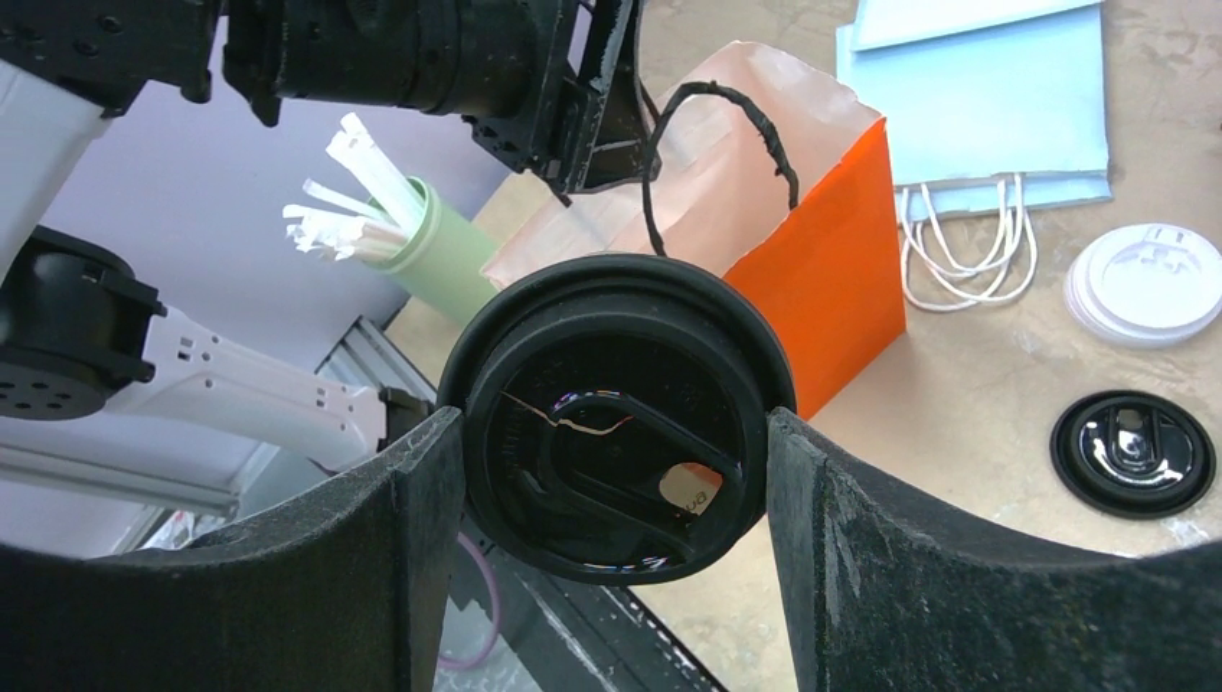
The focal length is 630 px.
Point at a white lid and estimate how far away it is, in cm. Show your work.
Pixel: (1143, 281)
Edges: (1143, 225), (1143, 346)
Size in pixels = 346 - 225 = 121 px
Physical size ≈ 8.7 cm
Distance from the camera = focal length × physical size / size in pixels = 630 × 8.7 / 121 = 45.3 cm
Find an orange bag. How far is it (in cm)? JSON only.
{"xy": [807, 258], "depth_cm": 34.1}
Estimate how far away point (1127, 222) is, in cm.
48.3
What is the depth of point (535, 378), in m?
0.141
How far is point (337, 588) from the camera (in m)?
0.079
